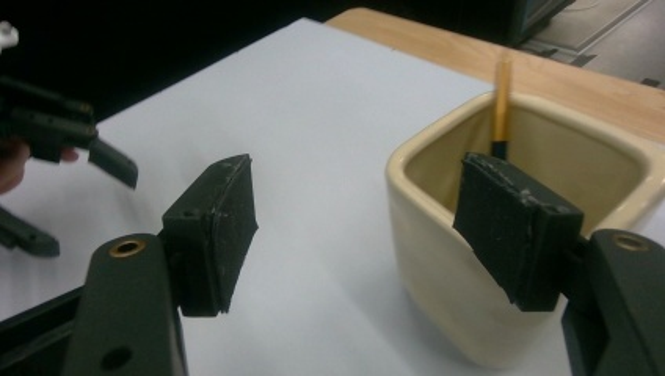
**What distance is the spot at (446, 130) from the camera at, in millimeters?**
157

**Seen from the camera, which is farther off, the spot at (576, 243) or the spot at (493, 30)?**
spot at (493, 30)

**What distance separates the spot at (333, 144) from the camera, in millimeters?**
326

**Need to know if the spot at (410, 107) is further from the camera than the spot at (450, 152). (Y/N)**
Y

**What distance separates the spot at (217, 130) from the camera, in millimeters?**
378

